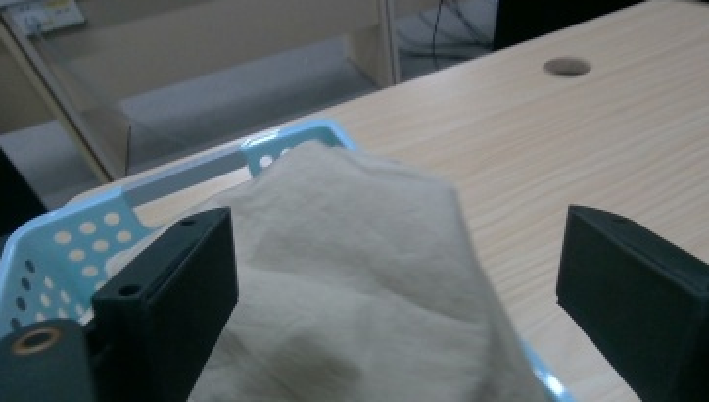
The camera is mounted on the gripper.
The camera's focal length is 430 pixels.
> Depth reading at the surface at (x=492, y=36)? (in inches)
68.1 inches
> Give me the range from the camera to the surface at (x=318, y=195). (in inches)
5.3 inches
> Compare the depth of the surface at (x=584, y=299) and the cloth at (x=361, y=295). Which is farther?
The cloth at (x=361, y=295)
